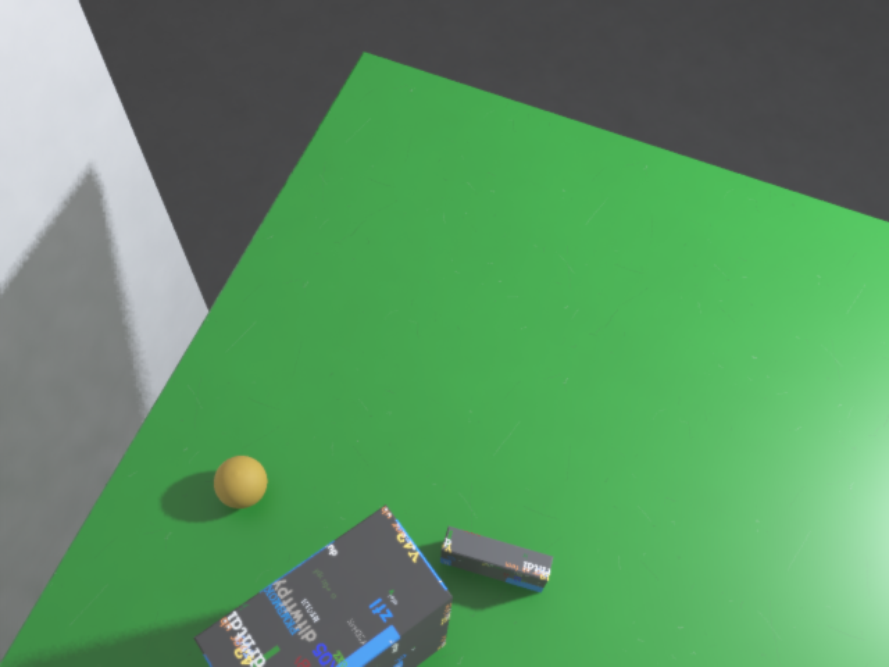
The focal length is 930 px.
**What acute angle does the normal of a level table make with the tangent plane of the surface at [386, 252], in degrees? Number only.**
90

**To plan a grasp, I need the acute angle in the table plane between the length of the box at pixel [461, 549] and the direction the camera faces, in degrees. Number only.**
77

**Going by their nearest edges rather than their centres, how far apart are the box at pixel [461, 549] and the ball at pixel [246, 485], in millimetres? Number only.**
108

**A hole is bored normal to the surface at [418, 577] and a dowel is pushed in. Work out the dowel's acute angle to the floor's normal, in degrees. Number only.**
0

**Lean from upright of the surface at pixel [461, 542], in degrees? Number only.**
90

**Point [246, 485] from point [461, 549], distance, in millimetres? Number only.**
126

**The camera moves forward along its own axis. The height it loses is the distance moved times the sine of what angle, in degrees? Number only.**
63

